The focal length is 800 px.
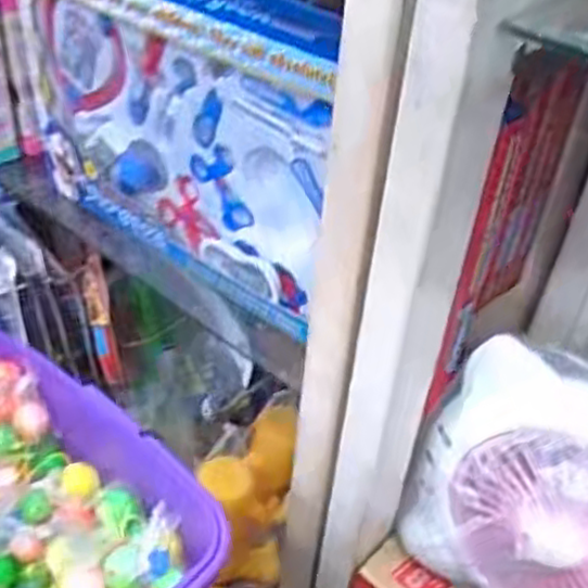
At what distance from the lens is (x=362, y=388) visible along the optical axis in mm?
643

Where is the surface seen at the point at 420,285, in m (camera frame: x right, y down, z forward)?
(0.087, -0.004, 0.574)

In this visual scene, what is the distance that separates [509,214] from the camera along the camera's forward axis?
2.454ft

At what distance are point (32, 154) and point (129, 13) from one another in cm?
32.8

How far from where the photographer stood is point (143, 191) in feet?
2.769

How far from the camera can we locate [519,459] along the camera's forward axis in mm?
618

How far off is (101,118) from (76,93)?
0.125 ft

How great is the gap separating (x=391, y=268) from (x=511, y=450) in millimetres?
181

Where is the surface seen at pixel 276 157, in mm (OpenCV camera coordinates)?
(-17, -115, 697)

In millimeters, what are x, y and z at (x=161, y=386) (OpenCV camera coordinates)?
(-198, 139, 1172)

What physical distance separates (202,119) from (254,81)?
8.6 cm

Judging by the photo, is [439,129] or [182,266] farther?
[182,266]

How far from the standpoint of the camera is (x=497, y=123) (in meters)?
0.502

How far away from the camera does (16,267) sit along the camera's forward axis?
107.2cm

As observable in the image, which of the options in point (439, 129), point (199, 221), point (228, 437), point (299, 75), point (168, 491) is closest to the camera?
point (439, 129)

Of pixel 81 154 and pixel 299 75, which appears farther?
pixel 81 154

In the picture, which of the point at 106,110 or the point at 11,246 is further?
the point at 11,246

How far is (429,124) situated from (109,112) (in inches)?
16.93

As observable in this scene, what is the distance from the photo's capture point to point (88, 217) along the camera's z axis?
890 millimetres

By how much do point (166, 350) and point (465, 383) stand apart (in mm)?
581

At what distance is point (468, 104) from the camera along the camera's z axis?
471 mm

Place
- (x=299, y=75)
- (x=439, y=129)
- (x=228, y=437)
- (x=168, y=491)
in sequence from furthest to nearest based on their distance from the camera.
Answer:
(x=228, y=437)
(x=168, y=491)
(x=299, y=75)
(x=439, y=129)

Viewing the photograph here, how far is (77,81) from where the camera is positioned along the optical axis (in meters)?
0.822
